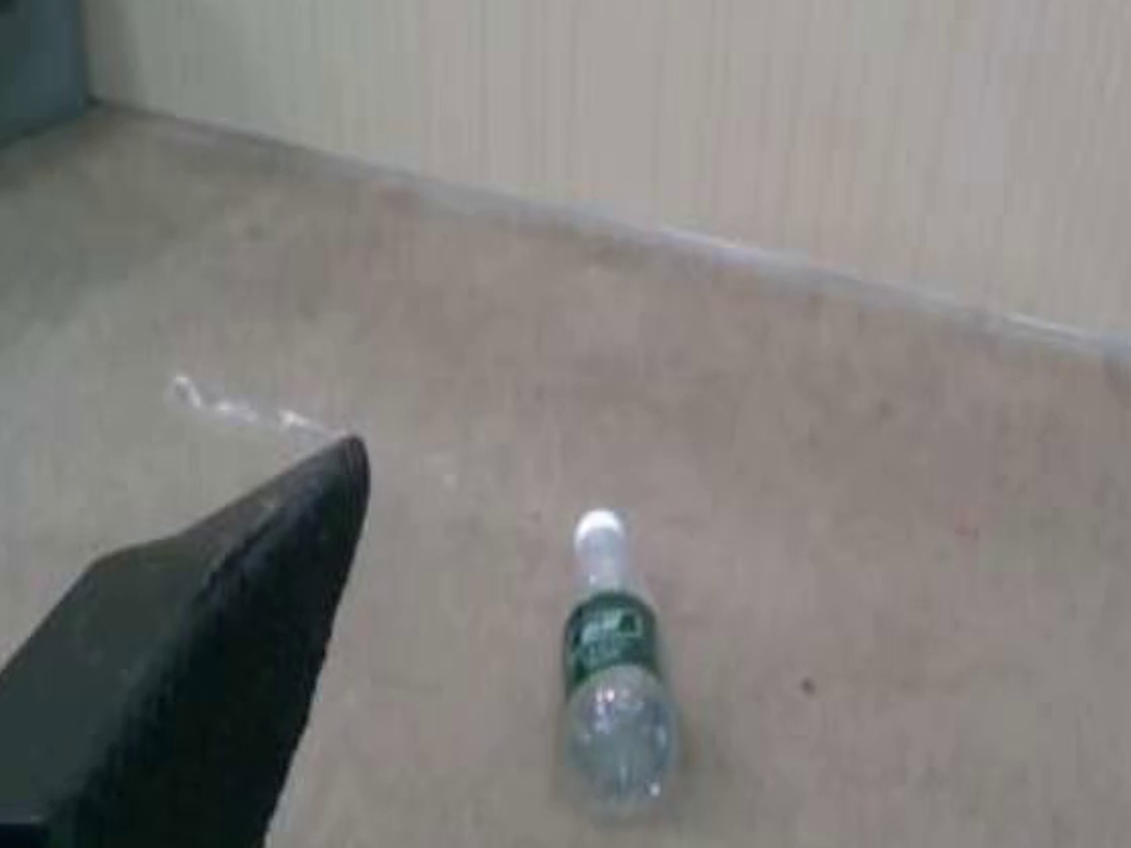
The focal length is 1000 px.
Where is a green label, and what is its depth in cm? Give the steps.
Position in the image: (613, 627)
Endpoints: (563, 644), (656, 637)
Size in the image = √((656 - 563)² + (644 - 637)²) = 93 px
True size ≈ 4.8 cm
Distance = focal length × true size / size in the image = 1000 × 4.8 / 93 = 51.6 cm
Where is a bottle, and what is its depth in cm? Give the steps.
Position in the image: (621, 715)
Endpoints: (564, 662), (659, 662)
Size in the image = 659 - 564 = 95 px
True size ≈ 4.9 cm
Distance = focal length × true size / size in the image = 1000 × 4.9 / 95 = 51.6 cm
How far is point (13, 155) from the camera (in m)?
1.043
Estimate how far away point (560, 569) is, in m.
0.666
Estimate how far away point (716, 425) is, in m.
0.835
